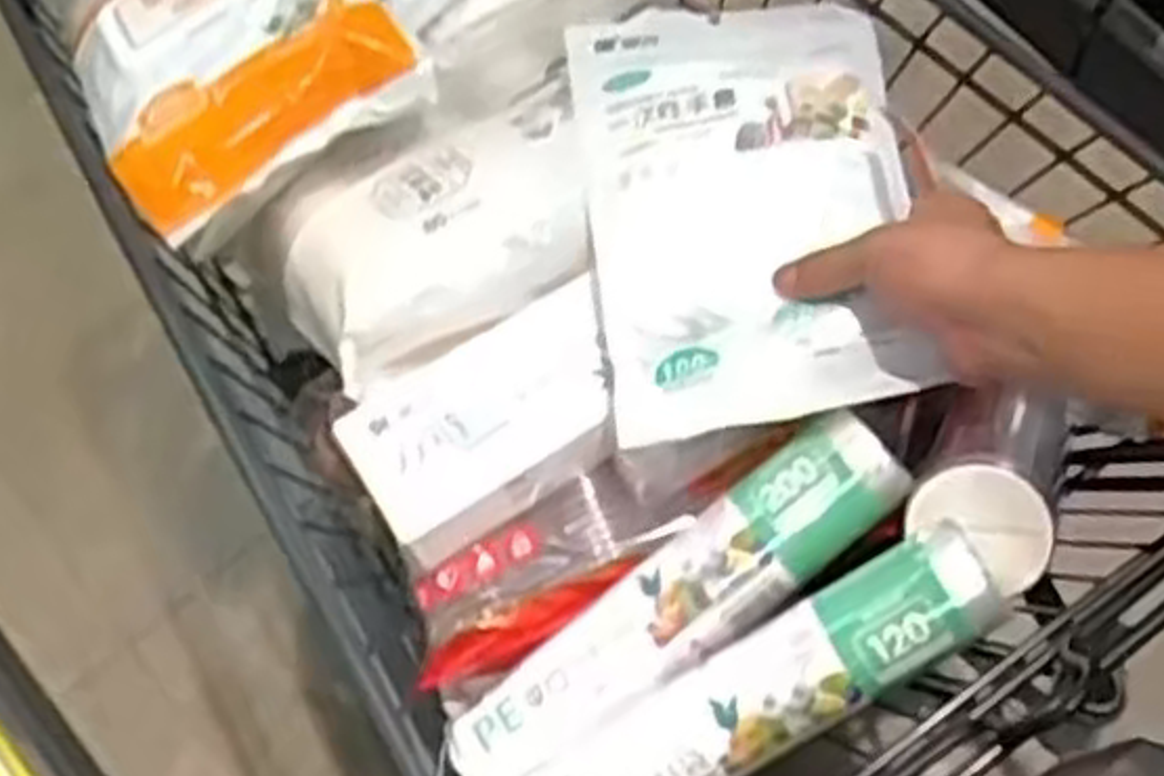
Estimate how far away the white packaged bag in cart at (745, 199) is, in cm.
74.7
